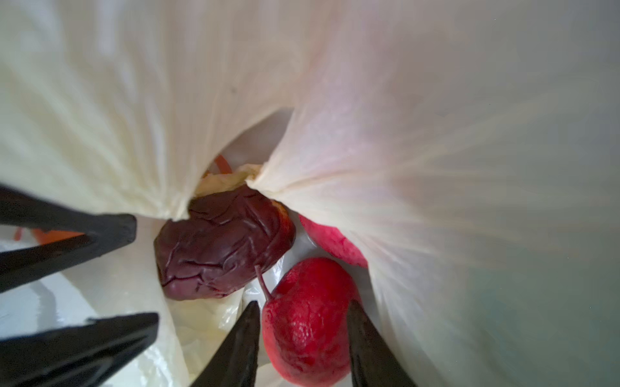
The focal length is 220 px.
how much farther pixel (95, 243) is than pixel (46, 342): 3.8 cm
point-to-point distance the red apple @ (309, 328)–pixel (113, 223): 10.6 cm
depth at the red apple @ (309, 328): 11.2 cm
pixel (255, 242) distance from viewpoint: 12.5 cm
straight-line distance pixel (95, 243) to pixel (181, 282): 4.3 cm
